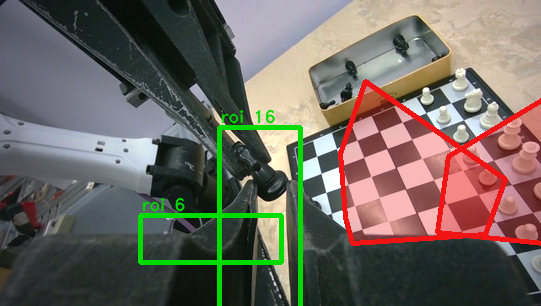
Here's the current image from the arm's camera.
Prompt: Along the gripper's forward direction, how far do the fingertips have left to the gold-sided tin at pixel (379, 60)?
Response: Still 34.3 cm.

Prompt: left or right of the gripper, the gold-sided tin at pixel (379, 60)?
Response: Should be right.

